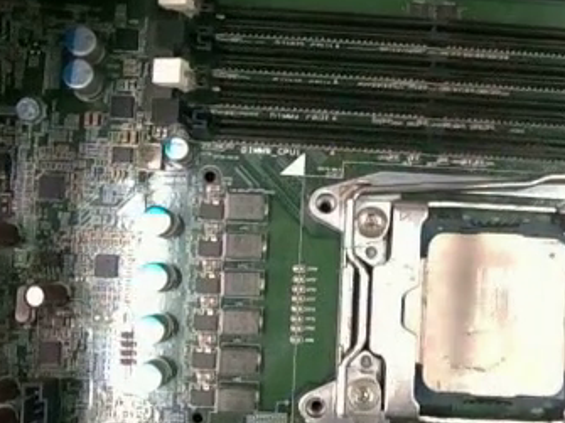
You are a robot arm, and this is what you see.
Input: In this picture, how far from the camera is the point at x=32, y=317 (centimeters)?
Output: 18.8
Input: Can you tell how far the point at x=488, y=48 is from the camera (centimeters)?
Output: 18.8
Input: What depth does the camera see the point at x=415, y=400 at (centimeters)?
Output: 17.5
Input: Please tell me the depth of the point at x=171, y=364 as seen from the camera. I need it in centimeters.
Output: 18.6
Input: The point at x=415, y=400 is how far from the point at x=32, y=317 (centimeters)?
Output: 10.7
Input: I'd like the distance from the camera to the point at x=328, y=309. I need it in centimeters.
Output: 18.5
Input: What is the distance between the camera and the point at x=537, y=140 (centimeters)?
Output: 18.5
